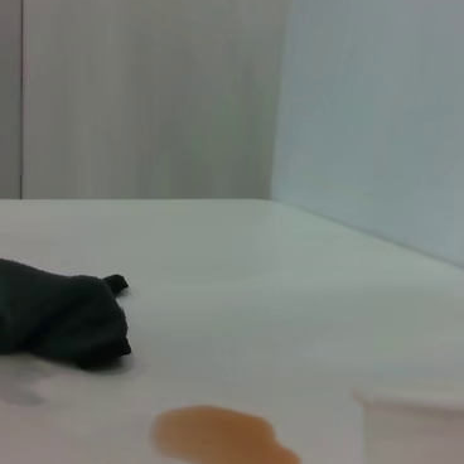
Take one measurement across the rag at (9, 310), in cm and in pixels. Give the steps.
True size ≈ 4.7 cm
Edge pixels: (4, 354), (16, 262)
Size in the image = √((16 - 4)² + (354 - 262)²) = 93 px
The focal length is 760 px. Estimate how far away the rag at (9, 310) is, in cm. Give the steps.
Distance from the camera = focal length · true size / size in the image = 760 · 4.7 / 93 = 38.4 cm
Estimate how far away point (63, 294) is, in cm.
36.3
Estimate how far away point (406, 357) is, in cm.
42.8
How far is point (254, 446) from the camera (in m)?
0.31
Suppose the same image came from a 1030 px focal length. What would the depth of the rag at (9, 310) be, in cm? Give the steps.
Distance from the camera = focal length · true size / size in the image = 1030 · 4.7 / 93 = 52.1 cm
